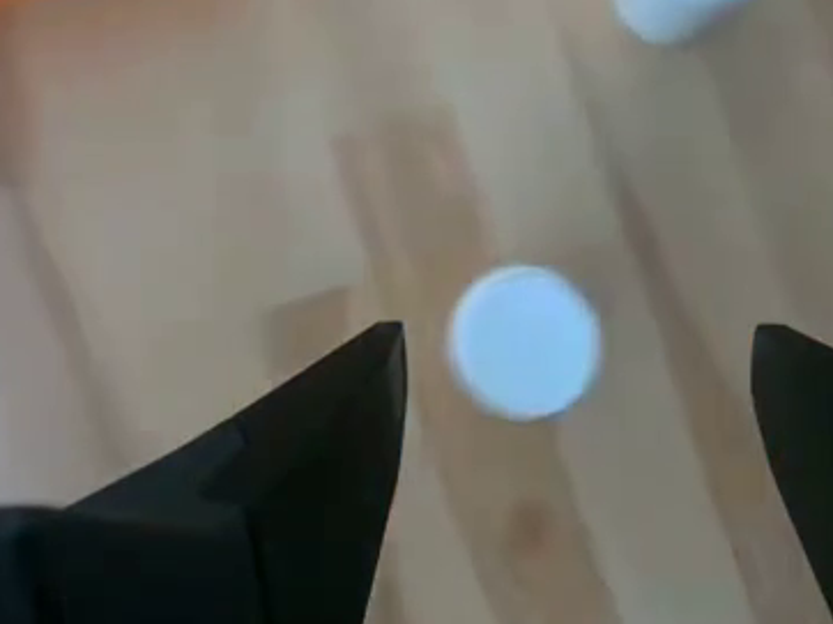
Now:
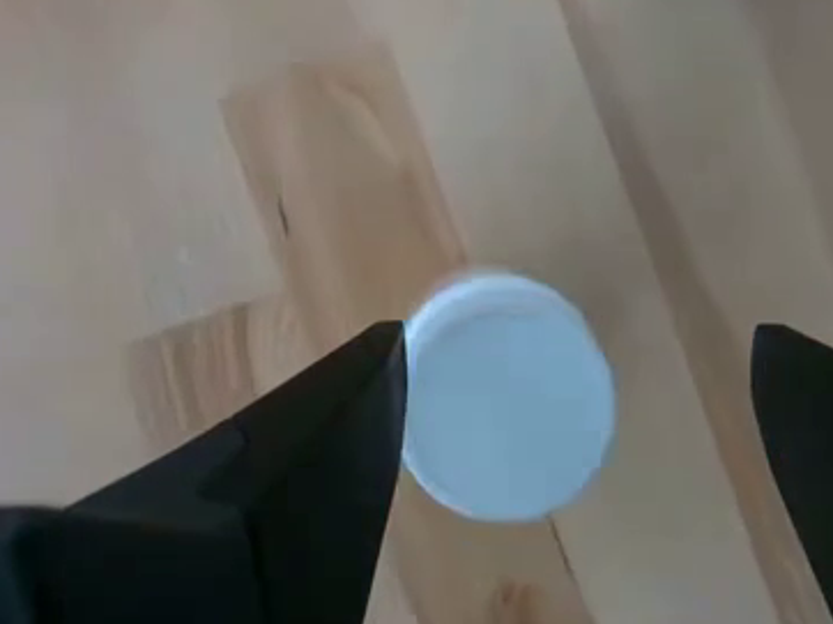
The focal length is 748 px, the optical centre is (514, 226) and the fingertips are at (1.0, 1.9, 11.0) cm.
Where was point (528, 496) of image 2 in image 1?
[535, 404]
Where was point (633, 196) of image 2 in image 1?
[624, 217]
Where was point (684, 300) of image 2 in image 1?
[660, 291]
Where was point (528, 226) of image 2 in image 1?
[546, 235]
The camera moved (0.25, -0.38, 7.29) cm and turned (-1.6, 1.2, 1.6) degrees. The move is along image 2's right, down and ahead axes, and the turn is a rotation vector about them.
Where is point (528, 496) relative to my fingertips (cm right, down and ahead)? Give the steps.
Match in image 1: (535, 404)
Lens distortion: small
Without the rotation = (535, 404) rotated by (1.6, -1.2, -1.6) degrees = (524, 382)
Parallax in y = 382 − 496 = -114 px
Pixels from centre = 382 − 226 = 156 px
Depth = (focal length × move down − pixels from centre × move ahead) ÷ parallax = (748 × (-0.38) − 156 × 7.29) ÷ (-114) = (-284.24 − 1137.24) ÷ (-114) = -1421.48 ÷ (-114) = 12.5 cm
Right of the camera = (x − centre x) × depth ÷ focal length = (528 − 514) × 12.5 ÷ 748 = 0.2 cm
Down from the camera = (y − centre y) × depth ÷ focal length = (496 − 226) × 12.5 ÷ 748 = 4.5 cm
Offset = (right, down, depth) − fingertips = (0.2, 4.5, 12.5) − (1.0, 1.9, 11.0) = (-0.8, 2.6, 1.5) cm
Would the fingertips close on that exact spot? no
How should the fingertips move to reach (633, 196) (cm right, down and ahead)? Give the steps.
Match in image 1: (624, 217)
Lens distortion: small, but the point shifts too little to triangulate reliably
Estimated depth ≈ 19.3 cm
Right of the camera = (x − centre x) × depth ÷ focal length = (633 − 514) × 19.3 ÷ 748 = 3.1 cm
Down from the camera = (y − centre y) × depth ÷ focal length = (196 − 226) × 19.3 ÷ 748 = -0.8 cm
Offset = (right, down, depth) − fingertips = (3.1, -0.8, 19.3) − (1.0, 1.9, 11.0) = (2.1, -2.7, 8.3) cm
Would the fingertips close on that exact spot? no
